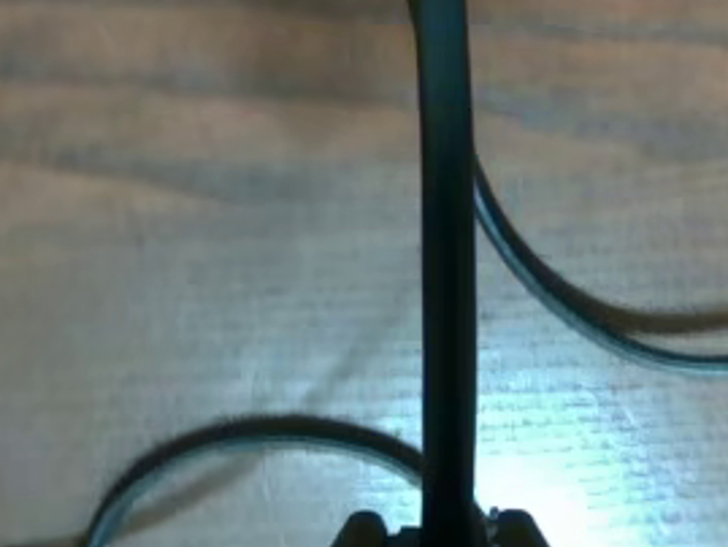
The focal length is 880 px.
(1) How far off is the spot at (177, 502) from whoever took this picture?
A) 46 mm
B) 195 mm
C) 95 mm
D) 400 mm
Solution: B)
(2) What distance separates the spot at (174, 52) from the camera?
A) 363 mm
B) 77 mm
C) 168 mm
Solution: C)
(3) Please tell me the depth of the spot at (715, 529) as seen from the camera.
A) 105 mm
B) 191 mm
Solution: B)
